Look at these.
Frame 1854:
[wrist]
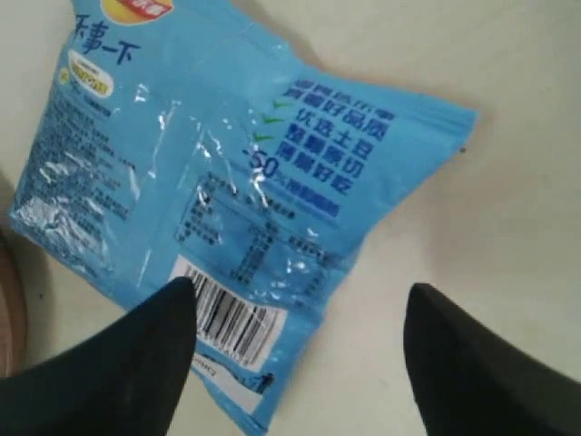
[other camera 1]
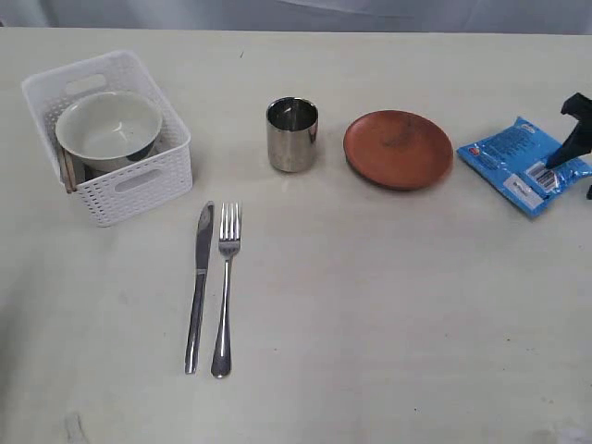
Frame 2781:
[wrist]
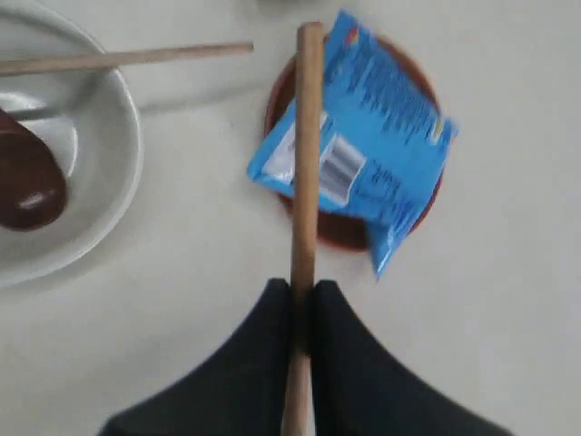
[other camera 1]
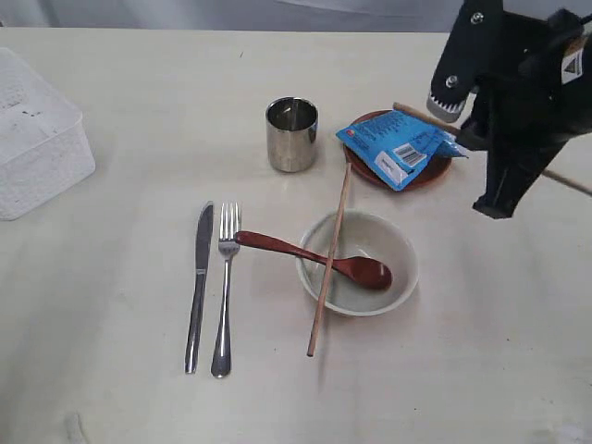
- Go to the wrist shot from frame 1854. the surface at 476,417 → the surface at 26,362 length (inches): 8.6
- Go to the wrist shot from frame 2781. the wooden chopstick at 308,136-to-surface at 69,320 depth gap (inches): 5.6
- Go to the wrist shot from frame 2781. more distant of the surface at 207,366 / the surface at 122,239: surface at 122,239
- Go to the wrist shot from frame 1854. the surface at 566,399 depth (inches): 2.6
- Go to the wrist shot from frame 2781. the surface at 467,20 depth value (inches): 15.0
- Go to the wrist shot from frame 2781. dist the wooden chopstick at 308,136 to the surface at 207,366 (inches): 2.3
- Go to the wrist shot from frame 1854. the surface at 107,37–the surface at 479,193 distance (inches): 4.8
